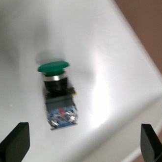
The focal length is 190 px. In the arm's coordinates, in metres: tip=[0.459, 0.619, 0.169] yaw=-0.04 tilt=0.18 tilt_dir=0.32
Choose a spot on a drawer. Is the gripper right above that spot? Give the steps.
Drawer: pixel (147, 73)
Going straight down, the gripper lands at: (78, 99)
Gap right in the picture ~ 0.101 m
Gap up in the picture ~ 0.031 m
Picture right, in the arm's axes = (cos(yaw), sin(yaw)) = (cos(-0.04), sin(-0.04)) = (0.999, -0.040)
Picture up, in the arm's axes = (-sin(yaw), cos(yaw)) = (0.040, 0.999)
Move = gap right * picture right + gap up * picture up = 0.101 * (0.999, -0.040) + 0.031 * (0.040, 0.999) = (0.102, 0.027) m
Target = tip + move = (0.459, 0.619) + (0.102, 0.027) = (0.561, 0.646) m
Distance to move = sqrt(0.102**2 + 0.027**2) = 0.106 m
Lined up (within 0.02 m)? 0.106 >= 0.02, so no
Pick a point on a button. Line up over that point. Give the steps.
Button: pixel (57, 93)
Going straight down, the gripper lands at: (78, 99)
Gap right in the picture ~ -0.028 m
Gap up in the picture ~ 0.013 m
Picture right, in the arm's axes = (cos(yaw), sin(yaw)) = (cos(-0.04), sin(-0.04)) = (0.999, -0.040)
Picture up, in the arm's axes = (-sin(yaw), cos(yaw)) = (0.040, 0.999)
Move = gap right * picture right + gap up * picture up = -0.028 * (0.999, -0.040) + 0.013 * (0.040, 0.999) = (-0.027, 0.014) m
Target = tip + move = (0.459, 0.619) + (-0.027, 0.014) = (0.432, 0.633) m
Distance to move = sqrt((-0.027)**2 + 0.014**2) = 0.030 m
Lined up to begin with (within 0.02 m)? 0.030 >= 0.02, so no
